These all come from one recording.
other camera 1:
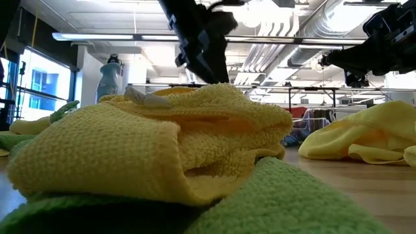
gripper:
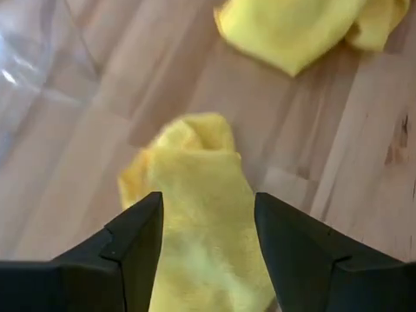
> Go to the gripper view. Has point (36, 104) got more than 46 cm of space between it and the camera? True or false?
False.
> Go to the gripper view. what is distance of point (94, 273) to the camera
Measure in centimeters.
4.3
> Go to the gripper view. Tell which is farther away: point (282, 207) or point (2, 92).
point (2, 92)
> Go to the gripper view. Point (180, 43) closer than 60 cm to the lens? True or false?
True.
